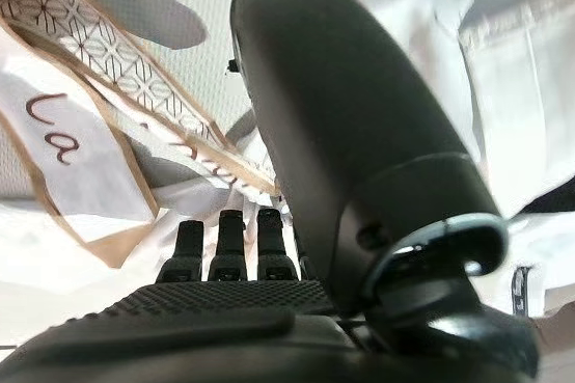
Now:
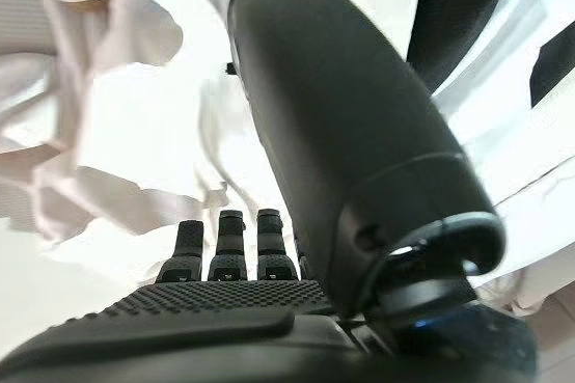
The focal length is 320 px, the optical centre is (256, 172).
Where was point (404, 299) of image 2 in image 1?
on the gripper
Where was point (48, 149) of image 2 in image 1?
hidden
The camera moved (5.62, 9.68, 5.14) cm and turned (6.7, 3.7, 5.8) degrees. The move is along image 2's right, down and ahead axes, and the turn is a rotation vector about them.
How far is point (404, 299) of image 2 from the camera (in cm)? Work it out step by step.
In image 1: it moves with the camera, so can't triangulate
Estimated depth ≈ 4.9 cm
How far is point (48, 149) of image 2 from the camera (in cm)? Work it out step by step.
In image 1: hidden, so can't triangulate
Estimated depth ≈ 19.4 cm
